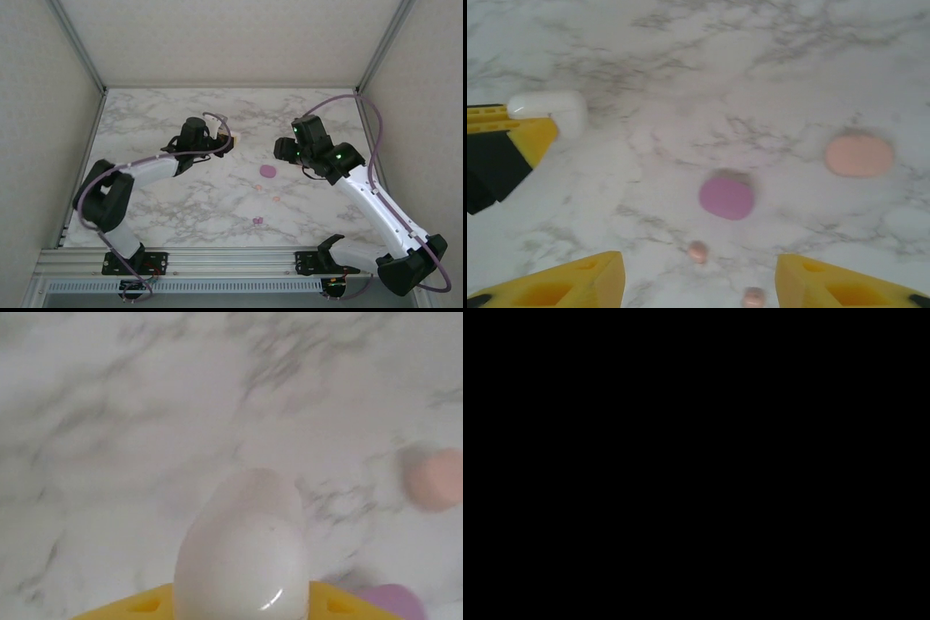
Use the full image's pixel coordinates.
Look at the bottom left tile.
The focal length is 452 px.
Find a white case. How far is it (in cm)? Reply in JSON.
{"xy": [242, 576], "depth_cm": 6.4}
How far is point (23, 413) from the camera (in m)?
0.238
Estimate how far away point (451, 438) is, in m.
0.395
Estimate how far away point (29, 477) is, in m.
0.224
